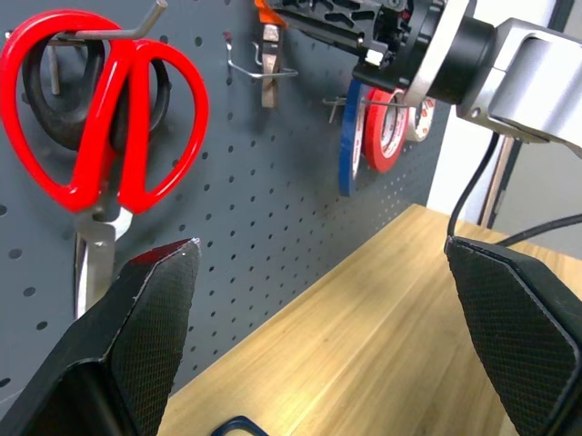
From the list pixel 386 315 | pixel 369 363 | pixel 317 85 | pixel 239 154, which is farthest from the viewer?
pixel 386 315

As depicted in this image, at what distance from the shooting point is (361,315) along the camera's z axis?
0.41 m

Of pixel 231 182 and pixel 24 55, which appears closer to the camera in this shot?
pixel 24 55

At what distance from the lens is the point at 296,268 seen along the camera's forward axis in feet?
1.32

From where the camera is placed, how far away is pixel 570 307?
6.6cm

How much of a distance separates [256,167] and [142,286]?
8.75 inches

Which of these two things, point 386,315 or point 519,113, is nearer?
point 519,113

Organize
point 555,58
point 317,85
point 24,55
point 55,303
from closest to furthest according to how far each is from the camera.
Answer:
point 24,55, point 555,58, point 55,303, point 317,85

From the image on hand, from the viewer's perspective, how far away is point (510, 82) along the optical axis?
0.590ft

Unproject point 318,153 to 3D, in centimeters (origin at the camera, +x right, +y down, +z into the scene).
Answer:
(2.8, -6.3, 34.7)

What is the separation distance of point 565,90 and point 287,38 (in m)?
0.17

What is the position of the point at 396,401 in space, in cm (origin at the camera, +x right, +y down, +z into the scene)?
(9.6, 16.5, 32.3)

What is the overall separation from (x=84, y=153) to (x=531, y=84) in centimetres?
20.8

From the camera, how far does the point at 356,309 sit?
0.42 meters

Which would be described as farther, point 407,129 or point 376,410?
point 407,129

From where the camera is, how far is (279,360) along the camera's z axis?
35.3cm

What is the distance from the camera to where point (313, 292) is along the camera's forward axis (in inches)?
17.41

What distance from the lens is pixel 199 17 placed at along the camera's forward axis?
0.20 m

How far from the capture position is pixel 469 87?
0.20 metres

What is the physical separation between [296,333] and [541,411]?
33.2 centimetres

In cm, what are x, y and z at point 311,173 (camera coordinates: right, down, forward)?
(2.1, -4.5, 34.9)

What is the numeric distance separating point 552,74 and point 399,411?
28.1 cm
